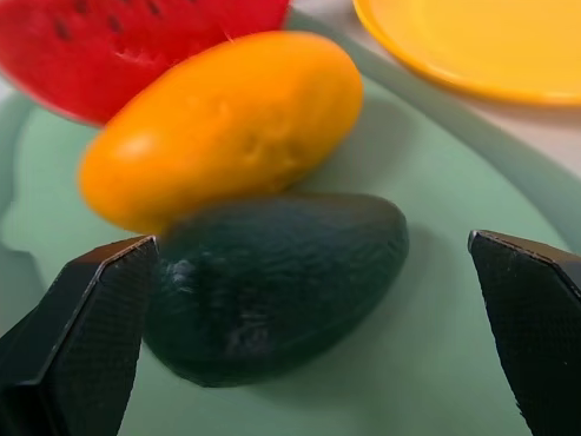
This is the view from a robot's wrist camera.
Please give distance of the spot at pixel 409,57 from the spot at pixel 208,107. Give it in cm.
11.4
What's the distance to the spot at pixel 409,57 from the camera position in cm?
22.2
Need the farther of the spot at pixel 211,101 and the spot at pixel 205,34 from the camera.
spot at pixel 205,34
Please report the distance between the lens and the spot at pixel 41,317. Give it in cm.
6.3
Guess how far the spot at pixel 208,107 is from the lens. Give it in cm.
15.5
